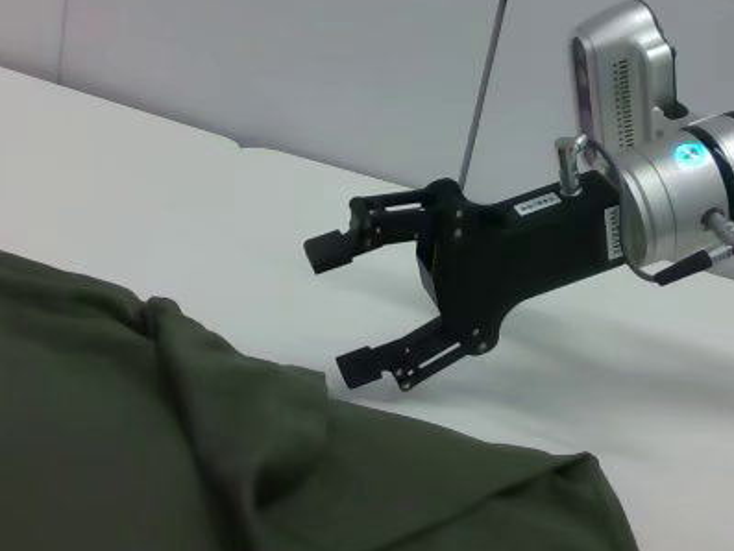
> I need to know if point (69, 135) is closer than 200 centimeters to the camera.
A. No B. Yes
B
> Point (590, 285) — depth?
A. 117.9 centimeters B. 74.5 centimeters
B
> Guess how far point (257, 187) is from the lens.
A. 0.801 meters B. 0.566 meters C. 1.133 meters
A
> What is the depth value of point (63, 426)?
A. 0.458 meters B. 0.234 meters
A
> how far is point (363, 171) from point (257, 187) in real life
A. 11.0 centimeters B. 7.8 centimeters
A
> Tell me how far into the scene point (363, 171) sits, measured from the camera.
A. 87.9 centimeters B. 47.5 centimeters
A
